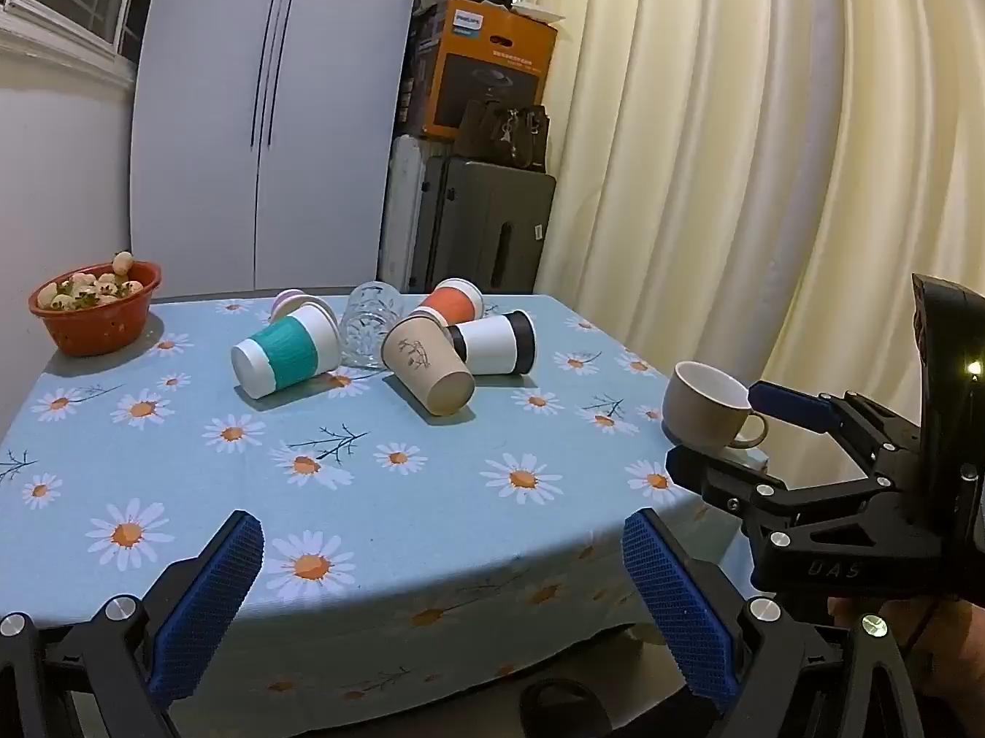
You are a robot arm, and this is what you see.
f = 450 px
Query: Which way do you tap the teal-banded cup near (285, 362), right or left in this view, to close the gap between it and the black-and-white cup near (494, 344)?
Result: Right.
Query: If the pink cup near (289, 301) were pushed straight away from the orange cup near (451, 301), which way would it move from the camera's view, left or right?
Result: Left.
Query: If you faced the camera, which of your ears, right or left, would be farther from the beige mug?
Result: Right.
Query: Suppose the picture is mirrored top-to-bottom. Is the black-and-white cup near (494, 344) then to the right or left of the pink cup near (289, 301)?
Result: Right.
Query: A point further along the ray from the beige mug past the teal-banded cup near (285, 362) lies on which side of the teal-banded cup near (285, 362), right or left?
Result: Left.
